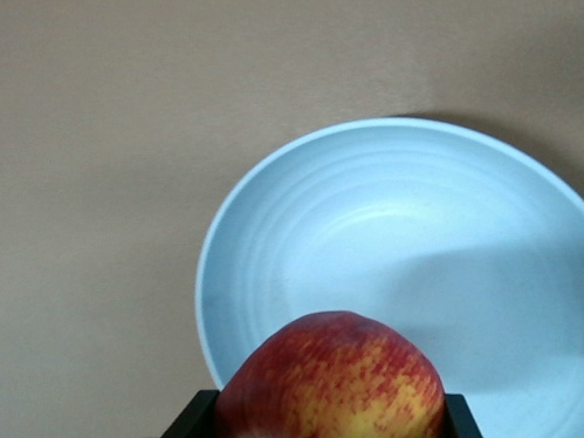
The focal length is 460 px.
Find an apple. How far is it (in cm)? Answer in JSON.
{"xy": [330, 412], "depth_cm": 11.7}
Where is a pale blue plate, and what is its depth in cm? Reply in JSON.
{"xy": [419, 225], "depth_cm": 20.0}
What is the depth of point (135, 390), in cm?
30.1
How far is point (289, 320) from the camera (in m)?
0.237
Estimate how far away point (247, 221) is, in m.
0.215
